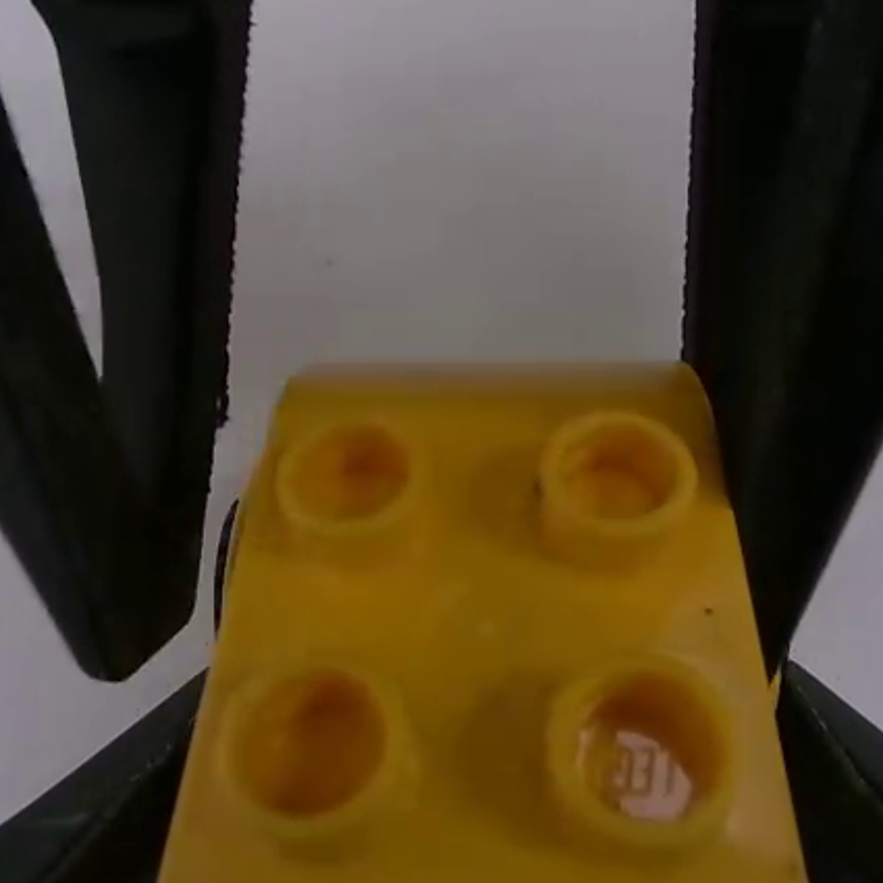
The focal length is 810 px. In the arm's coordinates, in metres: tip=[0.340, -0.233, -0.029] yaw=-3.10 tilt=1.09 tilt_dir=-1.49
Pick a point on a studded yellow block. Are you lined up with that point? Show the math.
Studded yellow block: pixel (476, 599)
Going straight down, the gripper lands at: (493, 711)
Offset right in the image ~ 0.002 m
Offset up in the image ~ -0.004 m
Image right, in the arm's axes = (cos(yaw), sin(yaw)) = (cos(-3.10), sin(-3.10)) = (-0.999, -0.042)
Image up, in the arm's axes = (-sin(yaw), cos(yaw)) = (0.042, -0.999)
Move = offset right * image right + offset up * image up = 0.002 * (-0.999, -0.042) + (-0.004) * (0.042, -0.999) = (-0.002, 0.004) m
New position = tip + move = (0.340, -0.233) + (-0.002, 0.004) = (0.338, -0.229) m
Length of the move = sqrt((-0.002)**2 + 0.004**2) = 0.004 m
Lined up (within 0.02 m)? 0.004 < 0.02, so yes
